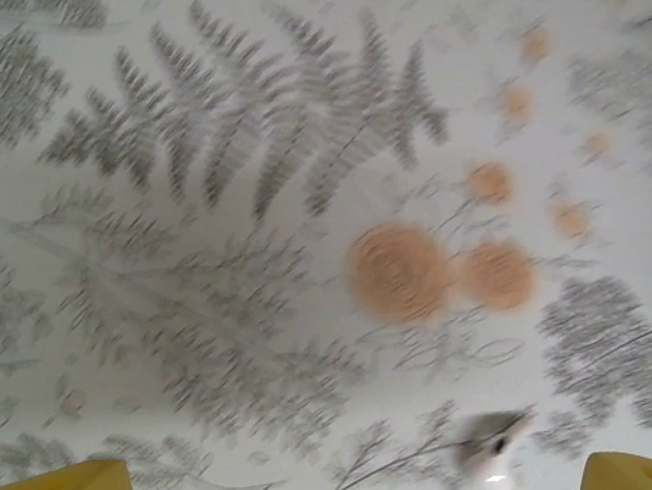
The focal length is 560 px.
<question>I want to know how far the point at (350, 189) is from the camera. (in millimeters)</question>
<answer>about 224 millimeters</answer>
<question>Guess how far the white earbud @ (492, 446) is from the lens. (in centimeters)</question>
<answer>about 19.7 centimeters</answer>
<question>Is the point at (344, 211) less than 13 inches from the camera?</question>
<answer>yes</answer>
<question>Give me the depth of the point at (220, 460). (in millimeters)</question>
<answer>about 185 millimeters</answer>
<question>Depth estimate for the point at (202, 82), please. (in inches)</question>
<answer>about 9.0 inches</answer>
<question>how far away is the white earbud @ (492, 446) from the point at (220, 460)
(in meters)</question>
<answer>about 0.097 meters</answer>
